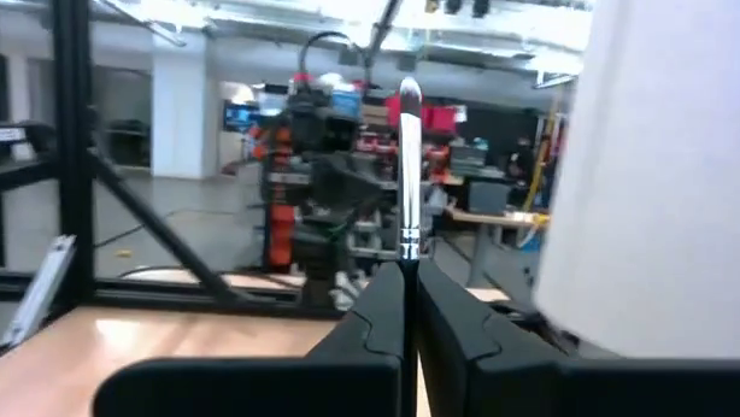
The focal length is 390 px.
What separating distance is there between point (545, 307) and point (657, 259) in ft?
0.284

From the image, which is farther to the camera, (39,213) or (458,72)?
(458,72)

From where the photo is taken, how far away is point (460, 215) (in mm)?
2176

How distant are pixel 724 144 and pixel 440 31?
4592 millimetres

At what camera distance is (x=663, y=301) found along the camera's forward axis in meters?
0.231

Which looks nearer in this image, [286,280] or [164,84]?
[286,280]

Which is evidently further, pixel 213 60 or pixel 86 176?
pixel 213 60

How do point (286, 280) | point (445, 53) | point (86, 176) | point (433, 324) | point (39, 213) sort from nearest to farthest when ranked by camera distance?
point (433, 324), point (86, 176), point (286, 280), point (39, 213), point (445, 53)

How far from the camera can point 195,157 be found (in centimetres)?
486.0

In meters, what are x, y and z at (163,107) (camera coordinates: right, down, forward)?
(-2.520, -1.225, 4.715)

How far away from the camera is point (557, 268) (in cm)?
28.2

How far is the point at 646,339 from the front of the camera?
0.768 ft

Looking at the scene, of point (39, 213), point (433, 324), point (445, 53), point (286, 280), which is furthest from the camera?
point (445, 53)

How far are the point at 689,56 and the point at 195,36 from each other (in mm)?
5279

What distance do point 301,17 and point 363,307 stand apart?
4897 mm

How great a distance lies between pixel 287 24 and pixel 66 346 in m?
4.561

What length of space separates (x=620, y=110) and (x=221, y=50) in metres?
5.127

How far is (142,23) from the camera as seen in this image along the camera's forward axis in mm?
4469

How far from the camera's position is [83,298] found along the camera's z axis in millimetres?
576

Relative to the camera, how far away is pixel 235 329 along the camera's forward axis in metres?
0.554

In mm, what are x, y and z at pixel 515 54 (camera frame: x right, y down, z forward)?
(1655, -1751, 4447)

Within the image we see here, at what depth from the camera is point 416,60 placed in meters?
4.431

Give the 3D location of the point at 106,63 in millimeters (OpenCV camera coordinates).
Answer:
(-3107, -1712, 4547)
